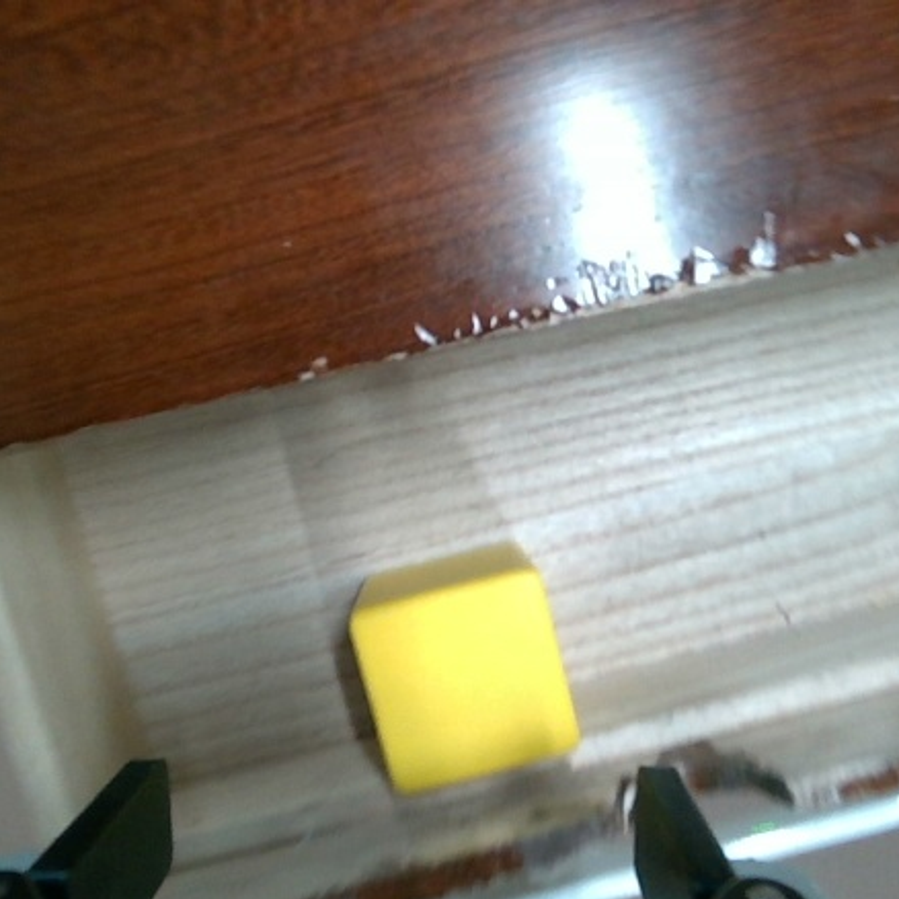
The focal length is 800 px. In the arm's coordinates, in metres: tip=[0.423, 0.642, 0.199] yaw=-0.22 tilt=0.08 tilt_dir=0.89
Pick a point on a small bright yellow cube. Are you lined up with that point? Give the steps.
Small bright yellow cube: pixel (454, 645)
Where the gripper would land: (413, 728)
Error right in the image ≈ 0.010 m
Error up in the image ≈ 0.021 m
Image right, in the arm's axes = (cos(yaw), sin(yaw)) = (cos(-0.22), sin(-0.22)) = (0.976, -0.218)
Image up, in the arm's axes = (-sin(yaw), cos(yaw)) = (0.218, 0.976)
Move = error right × image right + error up × image up = 0.010 × (0.976, -0.218) + 0.021 × (0.218, 0.976) = (0.014, 0.018) m
Goal = tip + move = (0.423, 0.642) + (0.014, 0.018) = (0.437, 0.660) m
Length of the move = √(0.014² + 0.018²) = 0.023 m
Lined up (within 0.02 m)? 0.023 ≥ 0.02, so no
